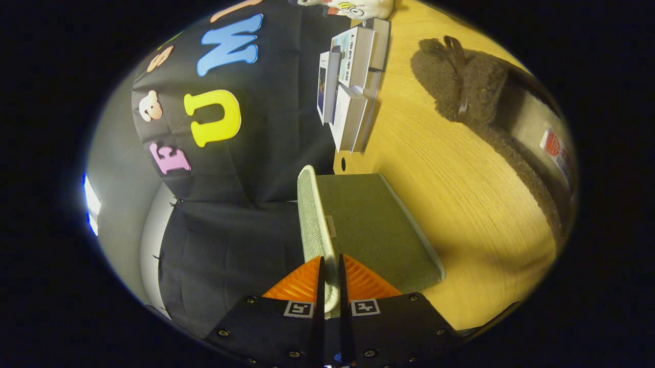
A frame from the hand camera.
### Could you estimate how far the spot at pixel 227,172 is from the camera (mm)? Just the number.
866

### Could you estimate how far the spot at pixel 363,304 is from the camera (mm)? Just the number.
64

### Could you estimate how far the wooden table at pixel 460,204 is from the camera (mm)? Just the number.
155

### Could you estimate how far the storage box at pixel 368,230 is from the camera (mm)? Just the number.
209

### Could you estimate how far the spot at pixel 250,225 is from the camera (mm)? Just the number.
952

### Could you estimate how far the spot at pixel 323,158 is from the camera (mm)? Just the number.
867

